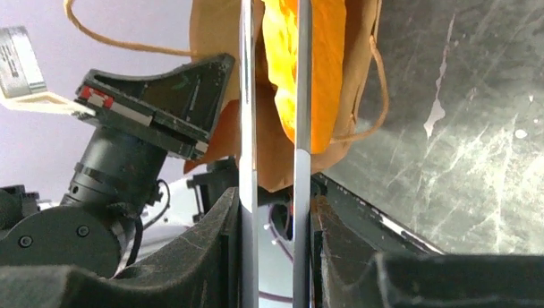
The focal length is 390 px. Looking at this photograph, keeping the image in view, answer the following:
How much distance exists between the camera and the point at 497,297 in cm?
3.1

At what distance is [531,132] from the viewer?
28.8 centimetres

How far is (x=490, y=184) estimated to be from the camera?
0.323 m

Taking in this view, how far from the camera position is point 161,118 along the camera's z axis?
0.988 ft

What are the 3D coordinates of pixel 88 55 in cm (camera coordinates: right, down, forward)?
(-30.9, -16.7, 67.3)

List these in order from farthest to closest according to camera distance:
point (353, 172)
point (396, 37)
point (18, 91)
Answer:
point (353, 172) → point (396, 37) → point (18, 91)

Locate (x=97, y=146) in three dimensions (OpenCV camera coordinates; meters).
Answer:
(-0.127, -0.006, 0.291)

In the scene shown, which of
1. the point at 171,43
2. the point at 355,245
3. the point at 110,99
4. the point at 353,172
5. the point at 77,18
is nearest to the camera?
the point at 355,245

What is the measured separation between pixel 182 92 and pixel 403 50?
221mm

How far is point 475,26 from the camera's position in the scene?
12.41 inches

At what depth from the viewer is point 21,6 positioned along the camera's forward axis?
60.7cm

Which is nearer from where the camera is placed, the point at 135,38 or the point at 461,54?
the point at 461,54

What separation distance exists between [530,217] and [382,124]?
0.173 metres

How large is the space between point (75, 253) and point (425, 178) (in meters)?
0.310

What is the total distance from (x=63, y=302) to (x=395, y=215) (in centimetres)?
42.0

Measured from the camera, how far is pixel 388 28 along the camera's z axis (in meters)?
0.397

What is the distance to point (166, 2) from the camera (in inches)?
27.72

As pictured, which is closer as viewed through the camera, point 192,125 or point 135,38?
point 192,125

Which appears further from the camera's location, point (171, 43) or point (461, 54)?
point (171, 43)

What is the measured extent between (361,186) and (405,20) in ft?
0.643

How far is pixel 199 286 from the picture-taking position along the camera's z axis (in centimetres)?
7.1

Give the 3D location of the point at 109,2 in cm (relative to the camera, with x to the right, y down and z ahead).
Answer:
(-26.9, -25.3, 66.1)

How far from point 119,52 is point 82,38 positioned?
5.9 cm
